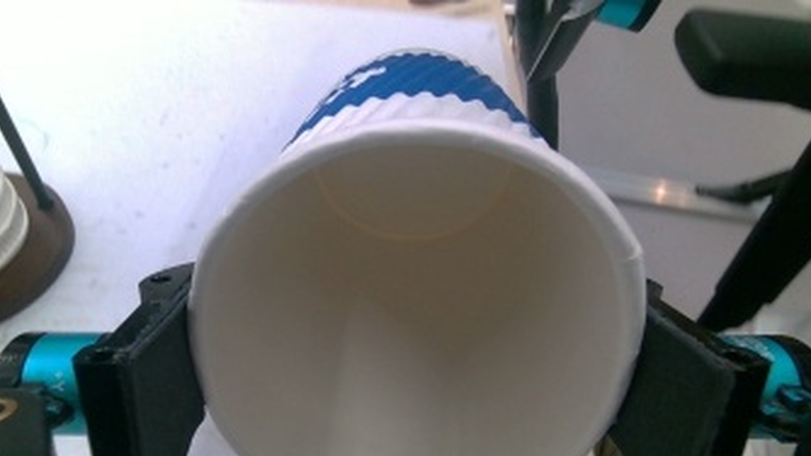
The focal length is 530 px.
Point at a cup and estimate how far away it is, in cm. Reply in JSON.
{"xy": [413, 338], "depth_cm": 12.9}
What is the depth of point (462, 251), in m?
0.14
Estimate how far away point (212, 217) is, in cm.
29.8
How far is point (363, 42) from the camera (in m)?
0.42
